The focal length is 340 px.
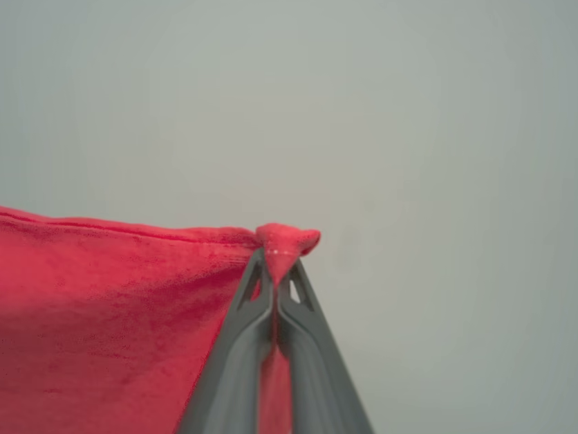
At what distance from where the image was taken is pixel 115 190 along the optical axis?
1.538 ft

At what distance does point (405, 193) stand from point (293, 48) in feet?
0.68

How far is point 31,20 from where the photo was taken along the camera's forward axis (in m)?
0.41

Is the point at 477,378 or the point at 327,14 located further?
the point at 477,378

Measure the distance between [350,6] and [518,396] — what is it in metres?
0.50

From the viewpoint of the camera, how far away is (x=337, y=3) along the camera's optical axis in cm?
37.1

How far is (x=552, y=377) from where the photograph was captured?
40.9cm

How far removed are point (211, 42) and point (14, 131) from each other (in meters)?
0.34

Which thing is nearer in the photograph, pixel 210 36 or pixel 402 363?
pixel 210 36

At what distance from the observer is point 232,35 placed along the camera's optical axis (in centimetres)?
39.3

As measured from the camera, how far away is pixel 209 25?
393 millimetres

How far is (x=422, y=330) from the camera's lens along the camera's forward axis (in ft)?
1.41

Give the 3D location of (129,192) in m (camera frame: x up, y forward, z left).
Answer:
(0.035, 0.465, 0.226)

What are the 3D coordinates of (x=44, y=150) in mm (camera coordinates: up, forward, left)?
(99, 474, 362)

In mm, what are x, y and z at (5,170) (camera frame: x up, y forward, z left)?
(75, 502, 452)

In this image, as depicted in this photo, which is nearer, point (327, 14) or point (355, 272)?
point (327, 14)

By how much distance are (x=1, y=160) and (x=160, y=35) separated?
0.34 metres

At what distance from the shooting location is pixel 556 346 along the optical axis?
1.317 feet

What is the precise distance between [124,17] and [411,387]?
0.60 metres

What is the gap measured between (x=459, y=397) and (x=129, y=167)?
0.53 m

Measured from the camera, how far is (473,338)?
0.42 meters
